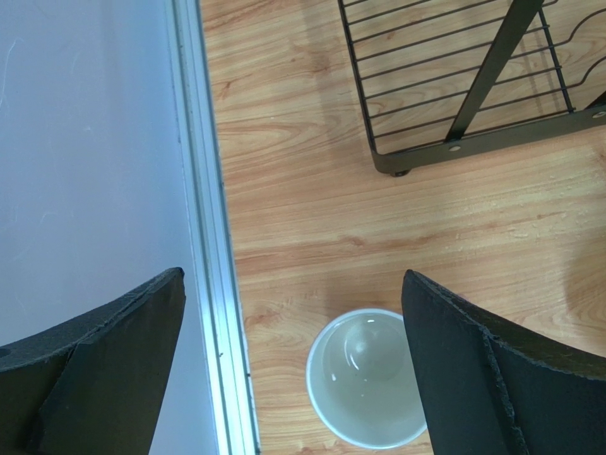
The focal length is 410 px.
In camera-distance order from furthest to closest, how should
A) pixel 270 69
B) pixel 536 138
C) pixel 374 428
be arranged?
pixel 270 69, pixel 536 138, pixel 374 428

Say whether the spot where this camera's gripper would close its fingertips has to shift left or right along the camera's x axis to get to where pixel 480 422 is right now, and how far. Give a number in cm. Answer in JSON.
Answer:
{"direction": "right", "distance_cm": 4.1}

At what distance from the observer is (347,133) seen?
1.226 feet

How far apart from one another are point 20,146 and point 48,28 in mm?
101

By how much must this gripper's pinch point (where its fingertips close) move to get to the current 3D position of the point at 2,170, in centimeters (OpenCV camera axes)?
(-16.7, -5.3, 7.9)

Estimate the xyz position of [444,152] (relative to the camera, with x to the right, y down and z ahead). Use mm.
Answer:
(105, -55, 306)

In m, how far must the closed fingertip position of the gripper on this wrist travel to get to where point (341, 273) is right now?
0.216

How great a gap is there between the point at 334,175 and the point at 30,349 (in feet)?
1.029

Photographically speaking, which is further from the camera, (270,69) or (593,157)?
(270,69)

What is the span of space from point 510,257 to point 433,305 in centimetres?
25.7

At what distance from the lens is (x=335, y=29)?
1.271 feet

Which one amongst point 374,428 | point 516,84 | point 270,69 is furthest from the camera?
point 270,69

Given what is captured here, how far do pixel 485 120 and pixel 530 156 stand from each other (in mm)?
48

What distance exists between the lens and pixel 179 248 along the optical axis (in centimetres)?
40.7

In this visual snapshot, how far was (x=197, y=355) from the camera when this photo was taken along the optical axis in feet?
1.289

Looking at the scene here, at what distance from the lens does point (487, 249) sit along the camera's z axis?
13.37 inches

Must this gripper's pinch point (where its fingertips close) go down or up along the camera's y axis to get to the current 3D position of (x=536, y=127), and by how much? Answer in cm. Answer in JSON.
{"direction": "up", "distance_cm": 8.9}

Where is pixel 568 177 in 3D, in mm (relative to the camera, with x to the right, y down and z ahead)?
(215, -40, 334)

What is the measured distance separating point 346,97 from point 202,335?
0.266 metres

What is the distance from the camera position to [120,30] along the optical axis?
37.6 cm

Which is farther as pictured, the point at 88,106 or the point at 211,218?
the point at 211,218

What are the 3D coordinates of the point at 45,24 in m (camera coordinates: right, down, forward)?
(-0.181, -0.142, 0.282)

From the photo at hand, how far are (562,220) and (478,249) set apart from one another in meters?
0.068

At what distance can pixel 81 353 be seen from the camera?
0.252 ft

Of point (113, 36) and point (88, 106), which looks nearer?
point (88, 106)

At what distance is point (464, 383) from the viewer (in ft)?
0.308

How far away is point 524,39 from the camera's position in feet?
1.158
